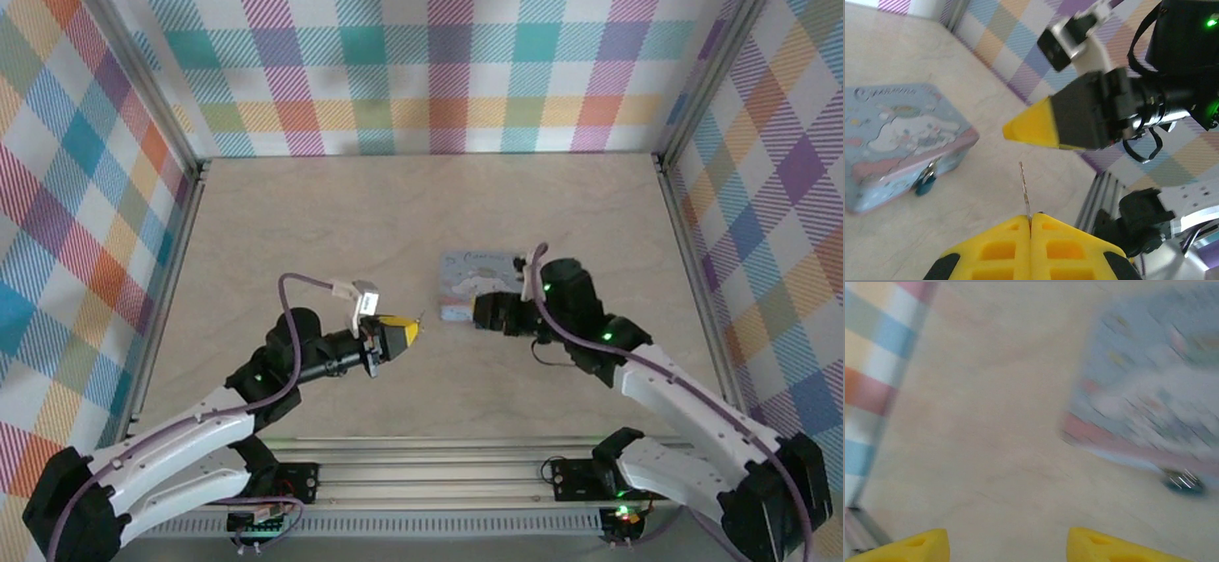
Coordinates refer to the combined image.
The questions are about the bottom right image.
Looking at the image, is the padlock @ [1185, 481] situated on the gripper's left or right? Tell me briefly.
Pretty sure it's right.

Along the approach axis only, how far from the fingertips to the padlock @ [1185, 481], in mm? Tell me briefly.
Approximately 111 millimeters.

